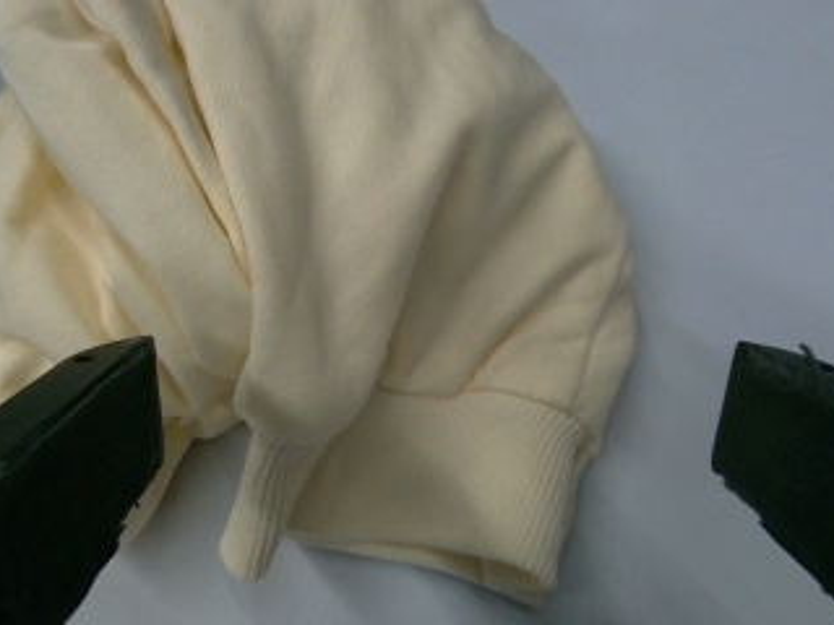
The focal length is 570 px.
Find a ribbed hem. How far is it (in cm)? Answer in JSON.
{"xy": [439, 490], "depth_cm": 12.7}
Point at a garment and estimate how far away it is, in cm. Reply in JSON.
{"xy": [277, 183], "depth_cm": 10.3}
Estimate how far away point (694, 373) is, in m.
0.14
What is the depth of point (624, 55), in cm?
20.9
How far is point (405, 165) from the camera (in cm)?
11.4
